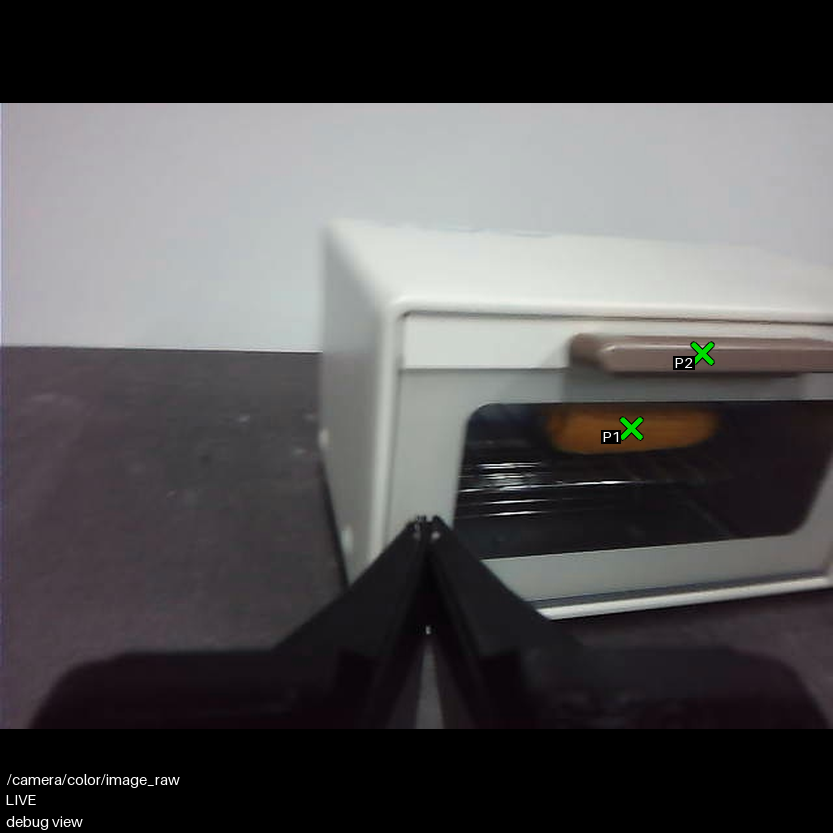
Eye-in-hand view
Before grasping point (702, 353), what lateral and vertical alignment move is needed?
111 mm to the right and 11 mm up, then it's aligned.

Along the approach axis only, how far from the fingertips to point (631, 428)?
243 mm or so.

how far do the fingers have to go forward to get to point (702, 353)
About 130 mm along the axis.

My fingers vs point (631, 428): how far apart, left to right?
Looks like 129 mm to the right.

